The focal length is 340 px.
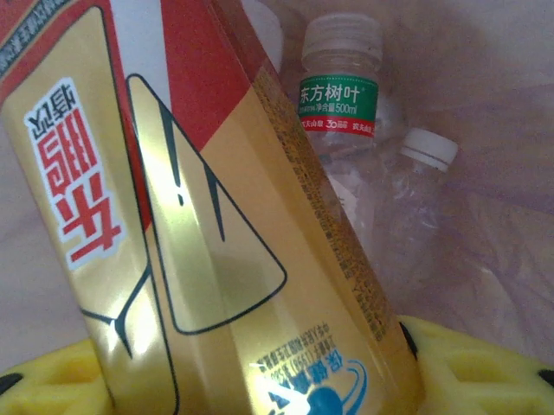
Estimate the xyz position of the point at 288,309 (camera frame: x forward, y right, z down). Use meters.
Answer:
(0.057, 0.003, 0.017)

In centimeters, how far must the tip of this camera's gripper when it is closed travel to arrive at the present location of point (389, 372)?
3.8

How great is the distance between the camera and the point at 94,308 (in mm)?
61

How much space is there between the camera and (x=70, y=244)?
0.205ft

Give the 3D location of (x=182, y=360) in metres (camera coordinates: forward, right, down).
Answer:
(0.056, -0.015, 0.025)

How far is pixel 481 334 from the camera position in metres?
0.237

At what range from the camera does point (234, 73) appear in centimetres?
6.0

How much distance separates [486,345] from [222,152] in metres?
0.068

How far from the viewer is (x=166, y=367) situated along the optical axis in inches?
2.22

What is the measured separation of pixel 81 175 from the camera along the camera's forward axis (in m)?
0.061

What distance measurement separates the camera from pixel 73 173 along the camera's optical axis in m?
0.062

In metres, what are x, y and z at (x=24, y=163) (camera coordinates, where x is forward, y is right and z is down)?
(0.064, -0.047, -0.009)

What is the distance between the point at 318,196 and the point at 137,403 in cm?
4.9

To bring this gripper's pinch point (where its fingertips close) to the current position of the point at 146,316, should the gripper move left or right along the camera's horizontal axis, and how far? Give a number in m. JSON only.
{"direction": "left", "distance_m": 0.023}

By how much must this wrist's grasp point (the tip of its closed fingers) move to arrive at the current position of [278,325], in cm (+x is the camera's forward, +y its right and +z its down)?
(-3.6, -0.1, -1.6)

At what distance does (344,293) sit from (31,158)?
6.3 centimetres

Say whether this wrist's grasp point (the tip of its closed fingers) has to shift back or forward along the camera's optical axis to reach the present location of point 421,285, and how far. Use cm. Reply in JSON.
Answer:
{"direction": "forward", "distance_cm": 15.9}

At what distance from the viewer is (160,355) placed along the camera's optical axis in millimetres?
57

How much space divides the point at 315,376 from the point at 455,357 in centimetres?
3.3

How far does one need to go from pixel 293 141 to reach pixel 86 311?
0.050 m

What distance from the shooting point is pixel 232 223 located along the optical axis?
5.7cm

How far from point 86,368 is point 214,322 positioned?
1.38 inches
